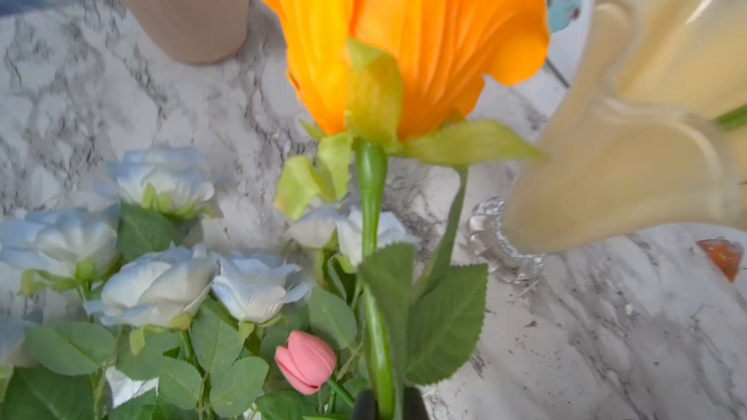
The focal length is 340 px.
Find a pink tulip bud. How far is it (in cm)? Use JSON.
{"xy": [307, 356], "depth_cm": 22.4}
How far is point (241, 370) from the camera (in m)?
0.224
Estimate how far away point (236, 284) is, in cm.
23.5
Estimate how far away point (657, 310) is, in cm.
37.1
